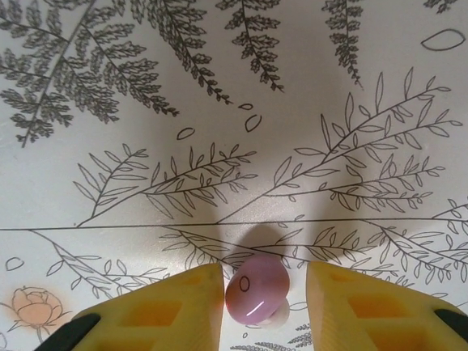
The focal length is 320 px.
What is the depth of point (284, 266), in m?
0.099
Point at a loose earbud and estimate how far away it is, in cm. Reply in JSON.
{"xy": [257, 294], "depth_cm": 8.9}
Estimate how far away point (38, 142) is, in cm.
7.8
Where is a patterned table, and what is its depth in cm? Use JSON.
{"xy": [243, 85], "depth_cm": 7.3}
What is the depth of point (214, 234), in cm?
9.3
